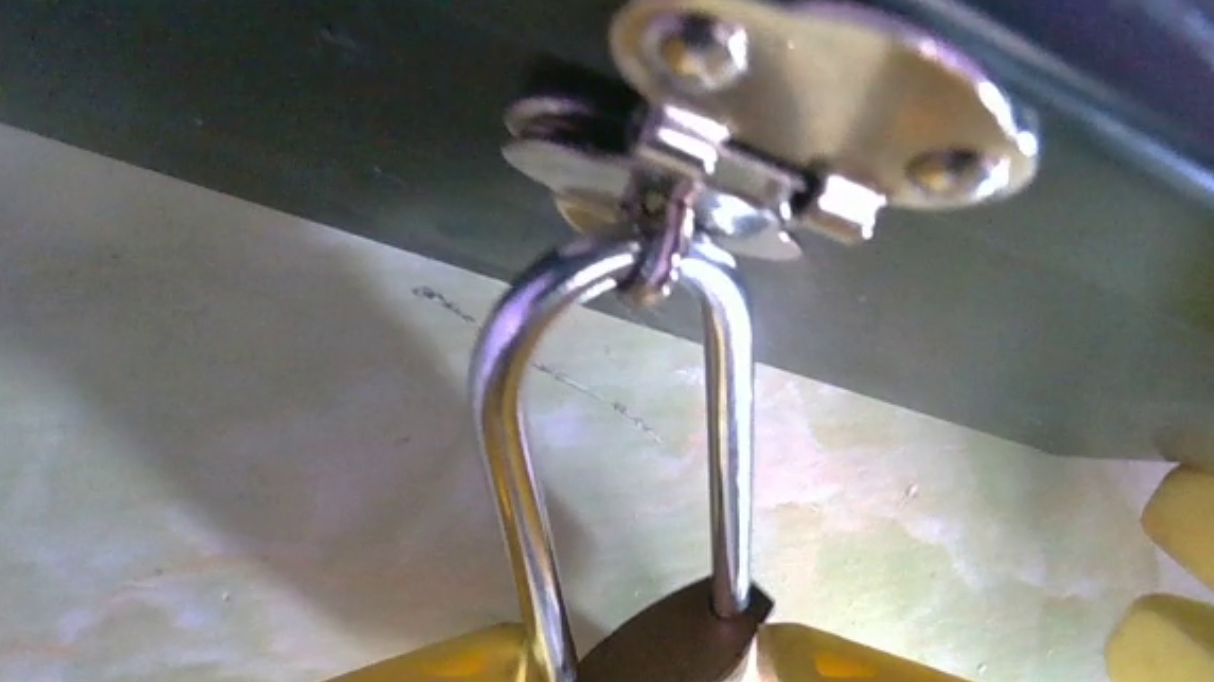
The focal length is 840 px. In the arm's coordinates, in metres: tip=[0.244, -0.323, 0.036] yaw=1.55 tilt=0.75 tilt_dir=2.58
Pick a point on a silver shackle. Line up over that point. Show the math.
Silver shackle: pixel (592, 267)
Where the gripper would land: (647, 613)
Gap right in the image ~ -0.020 m
Gap up in the image ~ 0.033 m
Image right, in the arm's axes = (cos(yaw), sin(yaw)) = (cos(1.55), sin(1.55)) = (0.021, 1.000)
Image up, in the arm's axes = (-sin(yaw), cos(yaw)) = (-1.000, 0.021)
Move = gap right * image right + gap up * image up = -0.020 * (0.021, 1.000) + 0.033 * (-1.000, 0.021) = (-0.033, -0.019) m
Target = tip + move = (0.244, -0.323) + (-0.033, -0.019) = (0.211, -0.342) m
Length of the move = sqrt((-0.033)**2 + (-0.019)**2) = 0.038 m
Already lined up (within 0.02 m)? 0.038 >= 0.02, so no
